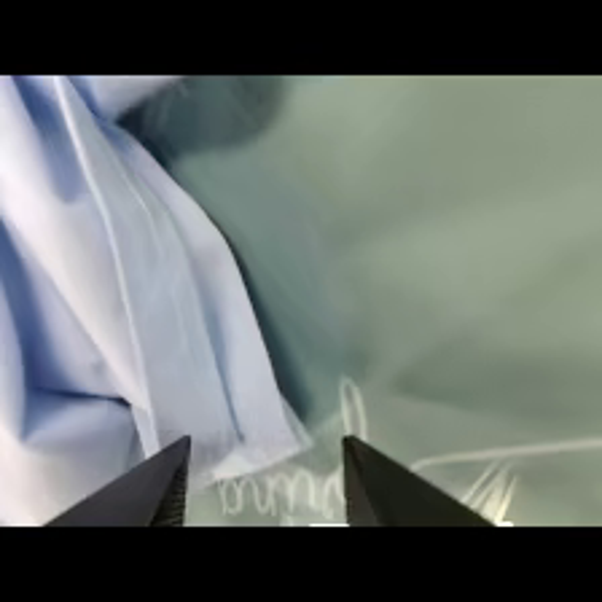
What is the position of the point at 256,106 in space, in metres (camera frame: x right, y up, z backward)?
(-0.001, 0.061, -0.164)

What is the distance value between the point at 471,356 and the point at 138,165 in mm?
115

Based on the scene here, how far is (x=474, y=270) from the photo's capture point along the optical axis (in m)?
0.14

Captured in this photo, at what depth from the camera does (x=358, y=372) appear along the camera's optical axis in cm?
17.7

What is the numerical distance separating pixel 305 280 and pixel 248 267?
0.02m

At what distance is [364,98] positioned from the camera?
0.14m

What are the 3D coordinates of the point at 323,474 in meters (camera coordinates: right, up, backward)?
(0.021, -0.047, -0.206)

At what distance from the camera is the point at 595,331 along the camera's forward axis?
127 mm

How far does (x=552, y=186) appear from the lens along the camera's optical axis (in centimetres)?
12.2

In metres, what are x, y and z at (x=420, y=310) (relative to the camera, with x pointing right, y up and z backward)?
(0.040, 0.006, -0.154)

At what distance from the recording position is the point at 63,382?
22.9cm

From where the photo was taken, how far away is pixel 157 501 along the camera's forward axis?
0.15 meters

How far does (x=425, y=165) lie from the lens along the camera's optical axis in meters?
0.14

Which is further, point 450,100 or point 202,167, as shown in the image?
point 202,167

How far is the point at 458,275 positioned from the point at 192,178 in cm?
9.1

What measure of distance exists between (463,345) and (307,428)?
6.9 centimetres

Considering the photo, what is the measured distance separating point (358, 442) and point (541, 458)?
0.05 meters

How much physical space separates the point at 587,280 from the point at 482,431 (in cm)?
4.8

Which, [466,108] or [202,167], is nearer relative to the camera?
[466,108]

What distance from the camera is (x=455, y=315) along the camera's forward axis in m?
0.15
